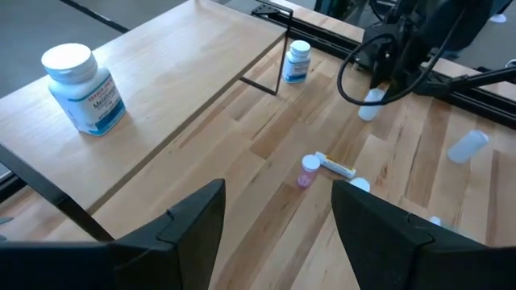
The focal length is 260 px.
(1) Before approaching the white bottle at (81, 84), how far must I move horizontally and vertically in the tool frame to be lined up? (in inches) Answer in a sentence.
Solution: To center the white bottle at (81, 84) on the tool axis, the gripper moves 6.8 in to the left and 1.1 in up.
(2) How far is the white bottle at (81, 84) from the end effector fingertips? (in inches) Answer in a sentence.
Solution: The white bottle at (81, 84) sits 8.9 in from the gripper's fingertips.
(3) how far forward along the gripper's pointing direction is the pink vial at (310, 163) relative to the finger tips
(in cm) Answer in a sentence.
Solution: Only counting the approach direction, the pink vial at (310, 163) is forward of the fingertip plane by 25.7 cm.
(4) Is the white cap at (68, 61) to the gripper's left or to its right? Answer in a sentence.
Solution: Relative to my fingers, the white cap at (68, 61) is on my left.
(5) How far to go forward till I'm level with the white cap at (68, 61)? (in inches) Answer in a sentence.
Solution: Along the tool axis, the white cap at (68, 61) sits beyond the tool tip by 5.4 in.
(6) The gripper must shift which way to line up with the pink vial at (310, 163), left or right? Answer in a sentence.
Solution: In the photo, the pink vial at (310, 163) is found to the right of the gripper.
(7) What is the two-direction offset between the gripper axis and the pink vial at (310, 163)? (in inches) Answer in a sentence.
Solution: To center the pink vial at (310, 163) on the tool axis, the gripper moves 2.5 in to the right and 3.9 in down.
